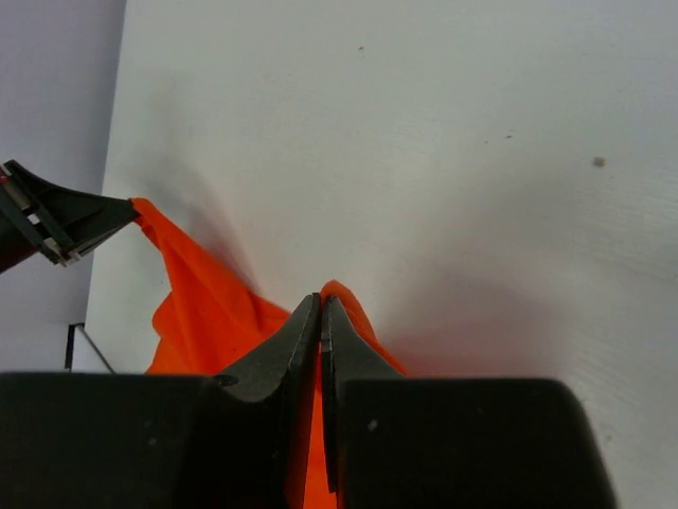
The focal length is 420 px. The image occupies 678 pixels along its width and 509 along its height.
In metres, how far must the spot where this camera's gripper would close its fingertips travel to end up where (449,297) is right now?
0.171

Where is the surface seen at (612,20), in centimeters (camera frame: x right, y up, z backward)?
(15.4, 13.5, -23.0)

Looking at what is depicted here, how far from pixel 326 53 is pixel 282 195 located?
0.447 feet

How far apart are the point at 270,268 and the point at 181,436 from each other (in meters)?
0.398

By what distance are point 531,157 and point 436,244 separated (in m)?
0.085

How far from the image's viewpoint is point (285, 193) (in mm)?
408

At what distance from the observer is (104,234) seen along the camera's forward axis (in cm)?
42.4

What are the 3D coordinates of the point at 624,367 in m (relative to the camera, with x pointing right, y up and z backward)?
(0.160, -0.060, -0.229)

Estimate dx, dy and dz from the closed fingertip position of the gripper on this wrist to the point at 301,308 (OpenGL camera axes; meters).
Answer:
(-0.006, 0.002, 0.018)

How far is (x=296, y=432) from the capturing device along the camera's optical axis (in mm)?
62

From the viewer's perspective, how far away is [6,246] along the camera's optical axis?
37.6cm

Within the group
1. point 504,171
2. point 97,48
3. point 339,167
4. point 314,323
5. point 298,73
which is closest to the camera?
point 314,323

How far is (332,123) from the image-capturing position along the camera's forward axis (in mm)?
367

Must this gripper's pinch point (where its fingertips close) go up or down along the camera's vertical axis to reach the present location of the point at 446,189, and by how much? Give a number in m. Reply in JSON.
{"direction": "up", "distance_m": 0.068}

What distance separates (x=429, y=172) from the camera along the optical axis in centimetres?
30.6

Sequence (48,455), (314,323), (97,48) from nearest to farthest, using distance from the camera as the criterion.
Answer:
(48,455)
(314,323)
(97,48)

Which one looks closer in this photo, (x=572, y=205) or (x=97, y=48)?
(x=572, y=205)

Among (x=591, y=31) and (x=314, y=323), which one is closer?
(x=314, y=323)

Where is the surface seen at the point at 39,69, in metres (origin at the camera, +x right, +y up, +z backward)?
(-0.456, 0.291, -0.625)

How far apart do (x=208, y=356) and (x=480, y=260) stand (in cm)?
29.5

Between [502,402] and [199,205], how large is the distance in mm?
520

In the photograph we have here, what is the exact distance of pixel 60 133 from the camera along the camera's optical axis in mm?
676

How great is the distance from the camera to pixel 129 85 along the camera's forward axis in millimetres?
638

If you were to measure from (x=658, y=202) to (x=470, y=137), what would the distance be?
11.7 centimetres

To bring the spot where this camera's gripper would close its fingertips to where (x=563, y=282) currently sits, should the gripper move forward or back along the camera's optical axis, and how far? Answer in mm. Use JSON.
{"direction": "forward", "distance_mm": 100}

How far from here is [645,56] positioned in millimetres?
221

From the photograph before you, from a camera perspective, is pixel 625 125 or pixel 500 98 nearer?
pixel 625 125
